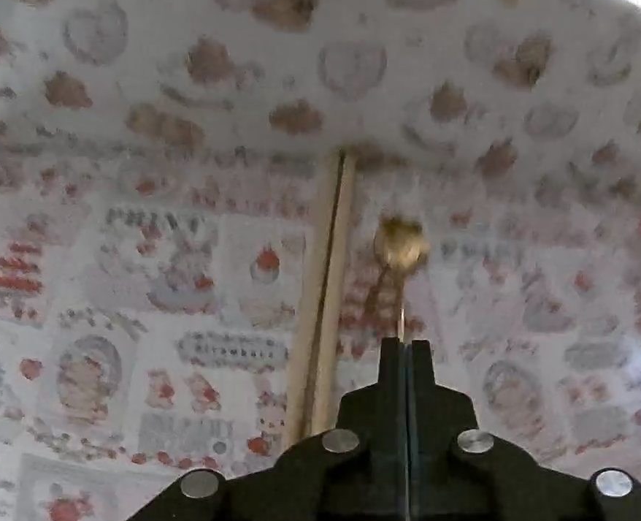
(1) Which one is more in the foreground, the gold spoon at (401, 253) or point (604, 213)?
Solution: gold spoon at (401, 253)
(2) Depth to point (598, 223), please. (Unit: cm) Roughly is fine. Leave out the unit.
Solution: 27
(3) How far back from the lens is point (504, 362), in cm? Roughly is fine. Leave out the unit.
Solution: 19
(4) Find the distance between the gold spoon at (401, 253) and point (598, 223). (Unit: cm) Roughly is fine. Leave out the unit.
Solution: 17
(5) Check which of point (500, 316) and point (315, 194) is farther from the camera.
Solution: point (315, 194)
